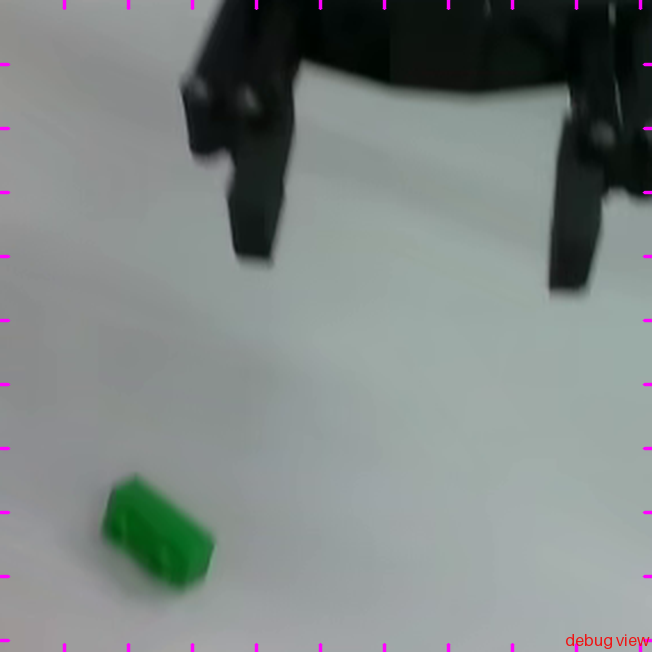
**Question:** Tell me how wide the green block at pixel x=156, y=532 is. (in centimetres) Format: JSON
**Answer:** {"result_cm": 1.8}

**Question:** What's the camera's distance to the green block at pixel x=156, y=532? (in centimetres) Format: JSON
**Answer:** {"result_cm": 36.3}

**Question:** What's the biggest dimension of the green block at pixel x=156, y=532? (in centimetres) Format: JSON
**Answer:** {"result_cm": 3.3}

